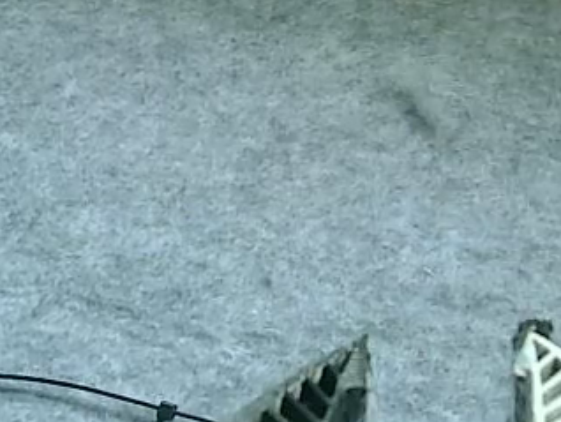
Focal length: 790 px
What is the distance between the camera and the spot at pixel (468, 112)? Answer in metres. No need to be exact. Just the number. 0.29
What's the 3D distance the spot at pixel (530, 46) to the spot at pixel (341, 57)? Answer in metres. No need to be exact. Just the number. 0.07
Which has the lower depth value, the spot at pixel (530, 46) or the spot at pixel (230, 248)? spot at pixel (230, 248)
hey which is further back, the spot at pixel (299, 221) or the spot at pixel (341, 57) spot at pixel (341, 57)
